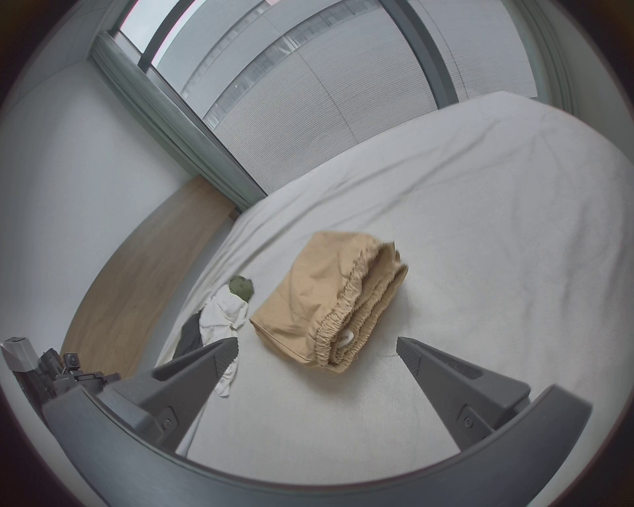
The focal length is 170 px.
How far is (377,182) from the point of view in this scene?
43.4cm

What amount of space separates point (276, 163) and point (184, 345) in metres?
1.160

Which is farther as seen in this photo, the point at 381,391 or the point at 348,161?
the point at 348,161

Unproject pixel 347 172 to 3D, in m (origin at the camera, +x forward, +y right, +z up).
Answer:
(0.605, 0.120, 0.310)

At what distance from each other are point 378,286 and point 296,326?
0.425ft

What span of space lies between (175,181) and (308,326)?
4.644 feet

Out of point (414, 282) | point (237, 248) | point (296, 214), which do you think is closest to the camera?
point (414, 282)

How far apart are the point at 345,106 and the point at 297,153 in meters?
0.427

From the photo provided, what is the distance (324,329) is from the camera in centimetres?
17.8

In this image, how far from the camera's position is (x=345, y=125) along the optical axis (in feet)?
2.826

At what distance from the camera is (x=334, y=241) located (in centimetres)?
32.4

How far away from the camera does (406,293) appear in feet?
0.711

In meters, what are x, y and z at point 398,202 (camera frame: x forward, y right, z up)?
(0.337, 0.176, 0.112)

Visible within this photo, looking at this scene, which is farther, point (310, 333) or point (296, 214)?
point (296, 214)

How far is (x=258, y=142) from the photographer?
1006mm

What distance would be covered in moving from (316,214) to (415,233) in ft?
1.019

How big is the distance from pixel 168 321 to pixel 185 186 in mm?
879

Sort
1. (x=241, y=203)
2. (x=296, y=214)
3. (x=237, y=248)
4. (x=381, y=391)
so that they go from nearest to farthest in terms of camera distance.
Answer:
(x=381, y=391)
(x=296, y=214)
(x=237, y=248)
(x=241, y=203)

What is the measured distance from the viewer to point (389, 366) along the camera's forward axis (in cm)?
17.1

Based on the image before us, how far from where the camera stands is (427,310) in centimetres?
18.5

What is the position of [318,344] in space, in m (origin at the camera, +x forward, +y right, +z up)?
(0.172, 0.002, -0.098)

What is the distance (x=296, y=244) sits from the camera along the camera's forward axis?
47.4cm

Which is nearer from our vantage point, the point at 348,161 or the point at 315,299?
the point at 315,299
